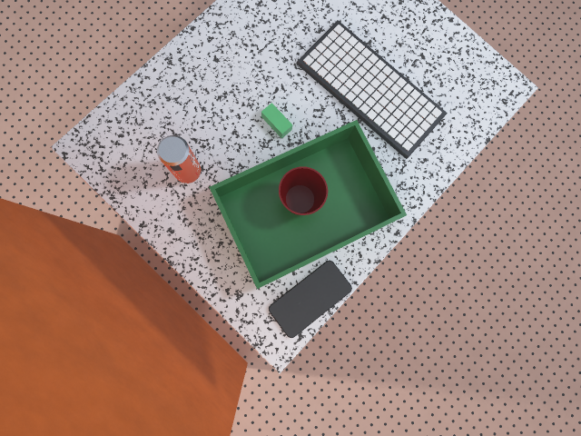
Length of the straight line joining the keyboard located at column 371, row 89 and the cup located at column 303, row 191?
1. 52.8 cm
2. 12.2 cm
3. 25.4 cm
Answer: 3. 25.4 cm
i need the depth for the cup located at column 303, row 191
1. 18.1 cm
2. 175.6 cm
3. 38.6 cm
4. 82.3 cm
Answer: 4. 82.3 cm
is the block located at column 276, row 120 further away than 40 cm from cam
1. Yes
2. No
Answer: 1. Yes
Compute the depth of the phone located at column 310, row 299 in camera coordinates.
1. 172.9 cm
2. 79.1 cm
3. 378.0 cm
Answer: 2. 79.1 cm
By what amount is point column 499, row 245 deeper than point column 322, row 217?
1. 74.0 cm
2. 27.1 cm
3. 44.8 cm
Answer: 1. 74.0 cm
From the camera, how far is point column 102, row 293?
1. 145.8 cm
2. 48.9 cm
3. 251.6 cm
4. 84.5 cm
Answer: 4. 84.5 cm
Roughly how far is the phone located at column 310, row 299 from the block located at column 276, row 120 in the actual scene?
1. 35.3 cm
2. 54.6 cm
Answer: 1. 35.3 cm
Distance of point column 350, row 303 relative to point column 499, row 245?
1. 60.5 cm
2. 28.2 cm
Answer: 1. 60.5 cm
